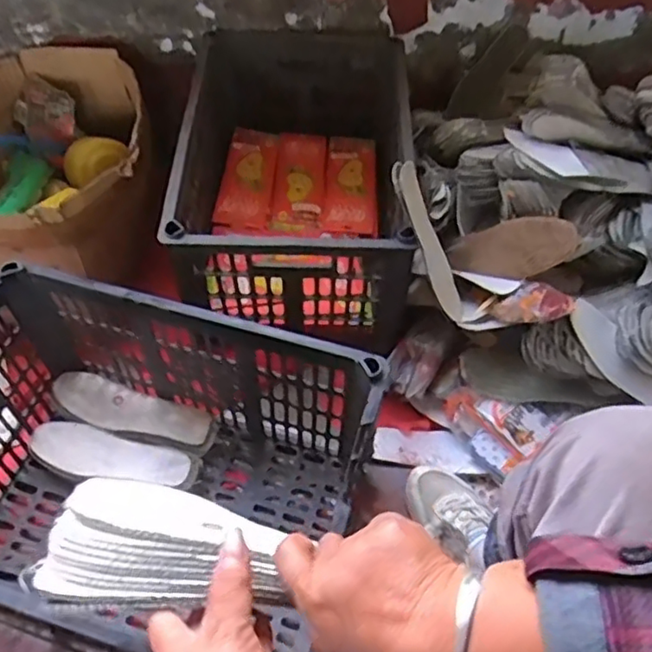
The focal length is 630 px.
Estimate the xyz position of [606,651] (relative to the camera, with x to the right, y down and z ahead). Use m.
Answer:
(0.131, 0.152, 0.292)

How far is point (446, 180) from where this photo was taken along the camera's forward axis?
96.1 cm

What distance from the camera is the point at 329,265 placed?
0.85m

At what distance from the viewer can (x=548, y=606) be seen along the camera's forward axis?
0.30 m

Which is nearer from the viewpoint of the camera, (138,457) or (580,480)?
(580,480)

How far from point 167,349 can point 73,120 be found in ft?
1.69

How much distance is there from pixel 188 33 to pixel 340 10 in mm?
271

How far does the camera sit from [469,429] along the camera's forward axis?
0.90m

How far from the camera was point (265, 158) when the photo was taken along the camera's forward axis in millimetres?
1191

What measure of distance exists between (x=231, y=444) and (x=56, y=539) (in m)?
0.51

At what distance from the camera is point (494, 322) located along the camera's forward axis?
2.761ft

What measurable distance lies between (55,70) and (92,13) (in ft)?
0.37

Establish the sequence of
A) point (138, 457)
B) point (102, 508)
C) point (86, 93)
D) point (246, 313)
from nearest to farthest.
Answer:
1. point (102, 508)
2. point (138, 457)
3. point (246, 313)
4. point (86, 93)

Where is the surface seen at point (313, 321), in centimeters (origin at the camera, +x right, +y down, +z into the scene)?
(-2.0, -0.8, 98.9)

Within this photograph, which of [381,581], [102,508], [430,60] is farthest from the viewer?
[430,60]

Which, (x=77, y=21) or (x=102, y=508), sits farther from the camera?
(x=77, y=21)

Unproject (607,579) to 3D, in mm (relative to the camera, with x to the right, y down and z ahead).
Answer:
(138, 125, 308)

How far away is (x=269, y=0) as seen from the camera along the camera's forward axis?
1.08m

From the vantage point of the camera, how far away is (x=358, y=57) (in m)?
1.15

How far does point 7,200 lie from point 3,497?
0.43 metres

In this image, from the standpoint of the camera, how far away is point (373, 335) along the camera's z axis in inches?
38.99

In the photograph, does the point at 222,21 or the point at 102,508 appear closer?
the point at 102,508

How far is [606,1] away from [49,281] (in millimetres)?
1159
